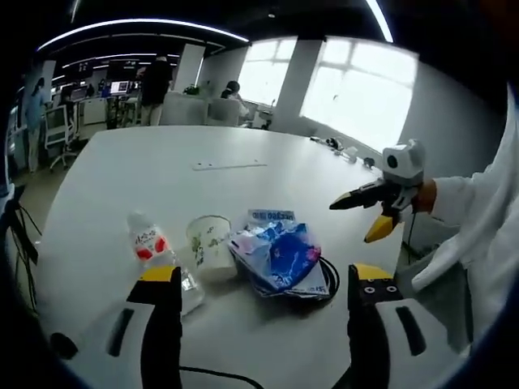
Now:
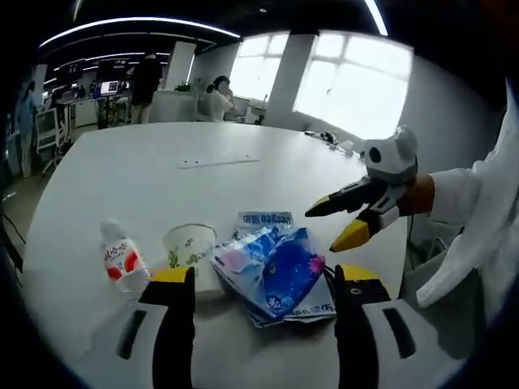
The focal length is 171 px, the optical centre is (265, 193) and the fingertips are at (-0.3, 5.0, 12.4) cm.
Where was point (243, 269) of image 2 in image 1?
[254, 251]
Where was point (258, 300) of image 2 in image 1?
[265, 273]
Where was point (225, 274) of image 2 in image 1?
[239, 255]
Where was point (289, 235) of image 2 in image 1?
[290, 229]
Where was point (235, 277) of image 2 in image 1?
[247, 257]
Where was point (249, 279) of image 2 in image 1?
[258, 258]
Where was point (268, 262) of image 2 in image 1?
[273, 246]
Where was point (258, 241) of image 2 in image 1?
[265, 233]
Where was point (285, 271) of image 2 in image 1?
[286, 256]
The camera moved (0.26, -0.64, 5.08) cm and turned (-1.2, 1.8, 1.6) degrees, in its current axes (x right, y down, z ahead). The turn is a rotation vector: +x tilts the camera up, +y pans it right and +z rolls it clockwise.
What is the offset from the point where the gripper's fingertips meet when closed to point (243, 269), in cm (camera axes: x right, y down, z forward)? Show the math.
Same point in image 1: (254, 251)
Lens distortion: too large to triangulate
Depth by eye: about 15.1 cm
Right of the camera: about -2.0 cm
Down from the camera: about 7.3 cm
From the fingertips = (right, down, depth) - fingertips = (-2.0, 7.3, 15.1) - (-0.3, 5.0, 12.4) = (-1.7, 2.3, 2.7) cm
Between the fingers? no
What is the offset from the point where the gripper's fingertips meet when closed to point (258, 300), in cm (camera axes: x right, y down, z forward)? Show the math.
Same point in image 1: (265, 273)
Lens distortion: too large to triangulate
Depth by eye: about 13.4 cm
Right of the camera: about -0.6 cm
Down from the camera: about 9.8 cm
From the fingertips = (right, down, depth) - fingertips = (-0.6, 9.8, 13.4) - (-0.3, 5.0, 12.4) = (-0.3, 4.8, 1.0) cm
Between the fingers? no
